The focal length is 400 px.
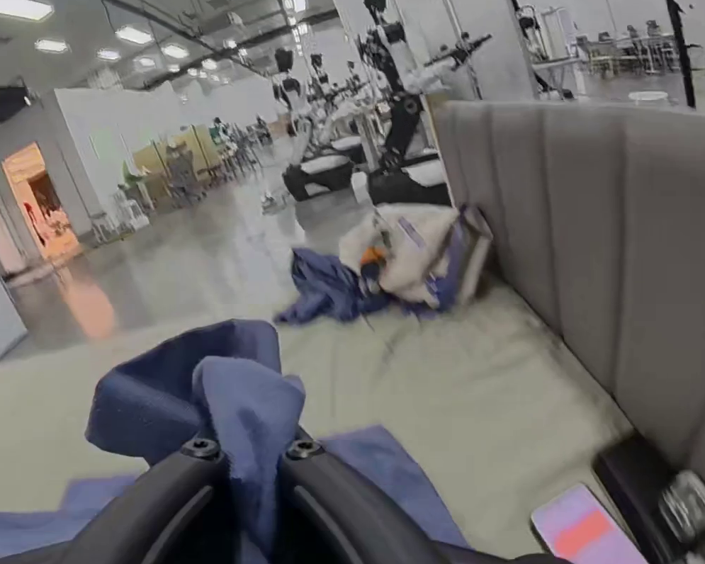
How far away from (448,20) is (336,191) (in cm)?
202.6

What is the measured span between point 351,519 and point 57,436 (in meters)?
0.871

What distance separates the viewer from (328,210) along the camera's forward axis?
3557 millimetres

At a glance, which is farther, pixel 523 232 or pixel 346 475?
pixel 523 232

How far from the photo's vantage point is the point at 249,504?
0.286ft

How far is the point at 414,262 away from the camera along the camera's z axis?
0.816m

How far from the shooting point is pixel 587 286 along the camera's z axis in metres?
0.475

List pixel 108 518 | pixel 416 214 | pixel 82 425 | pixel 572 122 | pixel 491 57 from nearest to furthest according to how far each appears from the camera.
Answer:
1. pixel 108 518
2. pixel 572 122
3. pixel 82 425
4. pixel 416 214
5. pixel 491 57

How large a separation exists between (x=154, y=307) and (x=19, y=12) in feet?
13.541

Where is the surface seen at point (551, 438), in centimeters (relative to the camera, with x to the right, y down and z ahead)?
(25.2, 18.7, 44.4)

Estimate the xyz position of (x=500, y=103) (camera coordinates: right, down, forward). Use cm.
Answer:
(24.8, -27.1, 58.3)

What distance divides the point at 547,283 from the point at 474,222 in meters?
0.221

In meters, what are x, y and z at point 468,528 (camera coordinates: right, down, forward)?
(0.137, 0.257, 0.376)

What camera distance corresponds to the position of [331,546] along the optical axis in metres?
0.068

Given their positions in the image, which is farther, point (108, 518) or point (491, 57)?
point (491, 57)

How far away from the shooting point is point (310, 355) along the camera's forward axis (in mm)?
754

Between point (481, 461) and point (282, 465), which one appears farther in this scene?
point (481, 461)

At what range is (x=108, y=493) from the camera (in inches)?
17.94

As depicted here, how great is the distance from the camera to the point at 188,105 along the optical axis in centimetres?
660.0

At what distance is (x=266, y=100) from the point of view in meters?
6.829

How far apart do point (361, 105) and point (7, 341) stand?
3864 millimetres

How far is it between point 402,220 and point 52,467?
0.886 m

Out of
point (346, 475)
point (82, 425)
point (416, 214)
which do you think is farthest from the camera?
point (416, 214)
